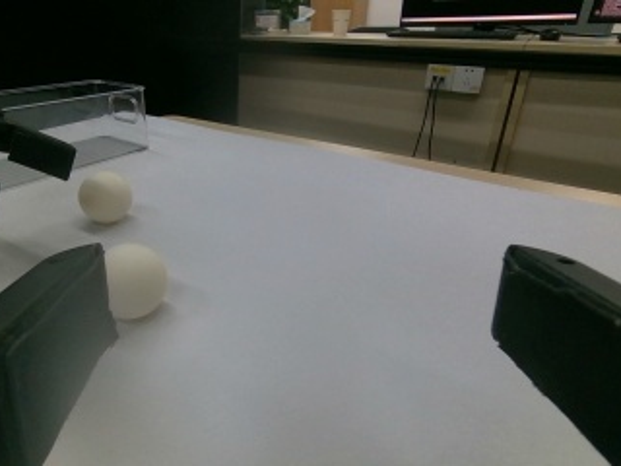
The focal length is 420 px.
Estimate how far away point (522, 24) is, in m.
1.47
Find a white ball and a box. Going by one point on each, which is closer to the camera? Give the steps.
White ball: pixel (134, 266), depth ≈ 20.9 cm
Box: pixel (88, 111), depth ≈ 43.2 cm
Compare the depths: 20.9 < 43.2
Closer: white ball
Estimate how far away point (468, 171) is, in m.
0.48
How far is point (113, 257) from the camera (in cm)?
21.3
